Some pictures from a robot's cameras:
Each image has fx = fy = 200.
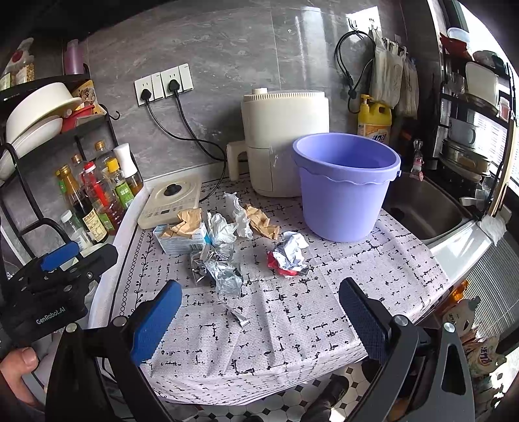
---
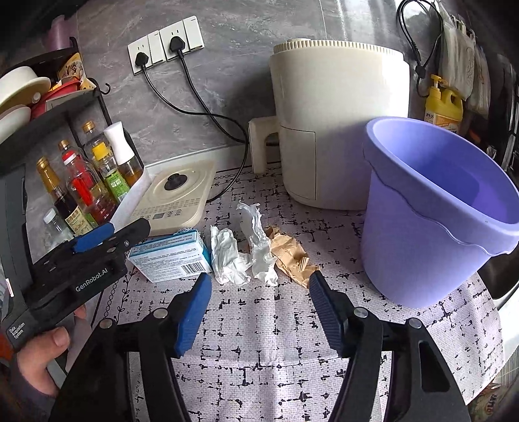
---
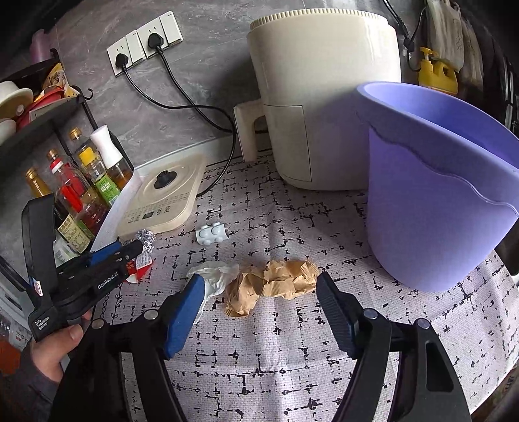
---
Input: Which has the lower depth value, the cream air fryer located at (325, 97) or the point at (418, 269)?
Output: the point at (418, 269)
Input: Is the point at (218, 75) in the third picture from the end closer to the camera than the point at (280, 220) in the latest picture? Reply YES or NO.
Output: NO
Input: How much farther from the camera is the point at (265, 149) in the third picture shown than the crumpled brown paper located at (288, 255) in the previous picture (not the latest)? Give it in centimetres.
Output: 20.8 centimeters
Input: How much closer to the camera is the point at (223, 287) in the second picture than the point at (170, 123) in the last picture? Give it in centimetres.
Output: 14.1 centimeters
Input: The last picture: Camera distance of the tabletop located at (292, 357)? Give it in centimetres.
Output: 14.9 centimeters
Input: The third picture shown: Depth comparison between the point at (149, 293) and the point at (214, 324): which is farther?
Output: the point at (149, 293)
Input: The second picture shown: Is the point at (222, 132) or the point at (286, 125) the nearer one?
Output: the point at (286, 125)
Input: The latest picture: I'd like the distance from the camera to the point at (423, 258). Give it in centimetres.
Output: 11.6 centimeters
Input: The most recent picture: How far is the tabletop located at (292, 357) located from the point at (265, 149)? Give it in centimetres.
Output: 40.2 centimeters
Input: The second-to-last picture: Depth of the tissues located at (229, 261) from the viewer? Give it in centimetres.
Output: 23.0 centimeters
